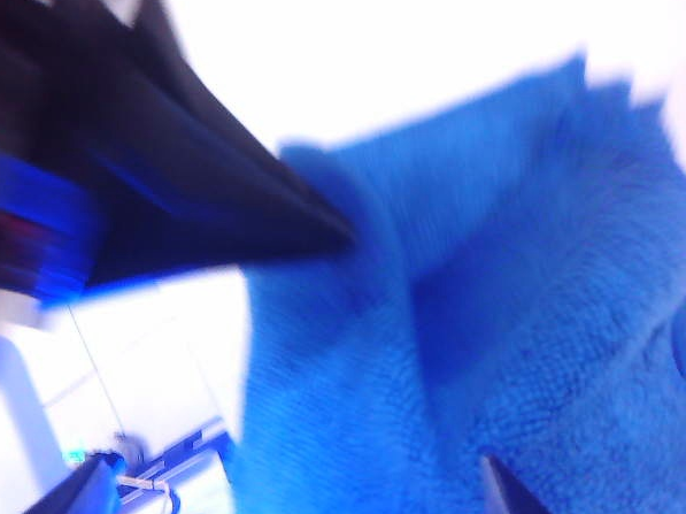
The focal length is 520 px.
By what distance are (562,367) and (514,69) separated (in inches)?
4.14

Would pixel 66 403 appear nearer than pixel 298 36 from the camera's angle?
No

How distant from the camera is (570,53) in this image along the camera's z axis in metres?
0.179

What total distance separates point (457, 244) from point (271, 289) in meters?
0.066

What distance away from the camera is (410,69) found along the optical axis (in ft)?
0.650

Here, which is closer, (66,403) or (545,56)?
(545,56)

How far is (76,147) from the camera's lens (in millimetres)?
93

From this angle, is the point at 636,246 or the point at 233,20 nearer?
the point at 636,246

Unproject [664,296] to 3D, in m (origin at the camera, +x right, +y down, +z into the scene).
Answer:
(0.091, 0.011, 0.148)

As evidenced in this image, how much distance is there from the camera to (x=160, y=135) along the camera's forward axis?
110 millimetres

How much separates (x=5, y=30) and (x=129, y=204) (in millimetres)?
41

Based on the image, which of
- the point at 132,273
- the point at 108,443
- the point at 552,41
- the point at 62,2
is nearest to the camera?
the point at 62,2

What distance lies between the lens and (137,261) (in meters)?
0.132

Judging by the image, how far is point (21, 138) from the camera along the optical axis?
0.088 m

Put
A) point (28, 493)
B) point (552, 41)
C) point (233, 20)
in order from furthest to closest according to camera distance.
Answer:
point (28, 493), point (233, 20), point (552, 41)

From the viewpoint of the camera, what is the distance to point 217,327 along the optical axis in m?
0.225

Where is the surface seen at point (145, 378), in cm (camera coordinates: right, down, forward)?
(-41.0, 25.3, 108.9)

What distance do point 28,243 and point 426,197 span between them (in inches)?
4.97

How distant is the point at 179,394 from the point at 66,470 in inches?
32.15

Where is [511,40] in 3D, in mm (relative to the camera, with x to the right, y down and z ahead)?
(60, -76, 186)

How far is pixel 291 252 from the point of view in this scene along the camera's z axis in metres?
0.151

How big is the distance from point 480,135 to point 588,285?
0.213ft

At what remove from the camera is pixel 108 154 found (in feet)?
0.323
